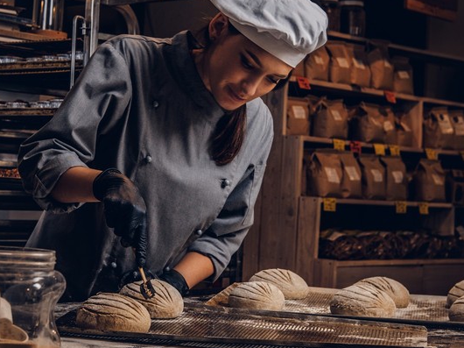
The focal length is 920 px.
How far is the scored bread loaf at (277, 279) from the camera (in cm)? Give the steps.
Opposite edges: (257, 272), (305, 297)
Real size ~ 13.8 cm
Size in the image = sqrt((305 - 257)**2 + (297 - 272)**2) = 54 px
Depth = focal length * real size / size in the image = 920 * 13.8 / 54 = 235.1 cm
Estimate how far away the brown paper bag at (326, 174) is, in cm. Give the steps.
Opposite edges: (324, 151), (324, 197)
Real size ~ 27.6 cm
Size in the image = 197 - 151 = 46 px
Depth = focal length * real size / size in the image = 920 * 27.6 / 46 = 552.0 cm
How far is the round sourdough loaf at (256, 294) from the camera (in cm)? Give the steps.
Opposite edges: (228, 297), (285, 300)
Real size ~ 12.5 cm
Size in the image = sqrt((285 - 228)**2 + (300 - 297)**2) = 57 px
Depth = focal length * real size / size in the image = 920 * 12.5 / 57 = 201.8 cm
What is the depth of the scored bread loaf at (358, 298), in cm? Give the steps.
Opposite edges: (329, 303), (396, 307)
Real size ~ 14.4 cm
Size in the image = sqrt((396 - 329)**2 + (307 - 303)**2) = 67 px
Depth = focal length * real size / size in the image = 920 * 14.4 / 67 = 197.7 cm
